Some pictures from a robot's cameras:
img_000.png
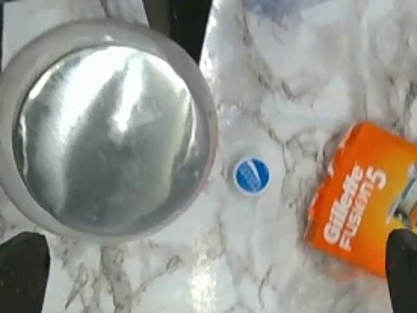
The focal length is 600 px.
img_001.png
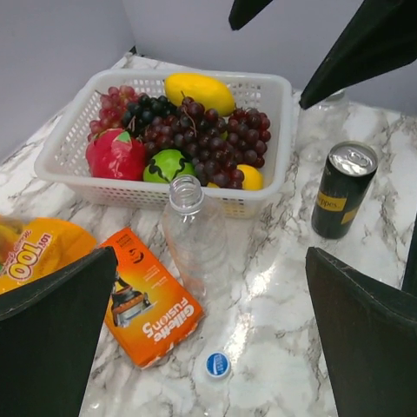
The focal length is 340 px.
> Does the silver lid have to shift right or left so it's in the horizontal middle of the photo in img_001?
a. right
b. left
b.
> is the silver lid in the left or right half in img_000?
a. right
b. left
b.
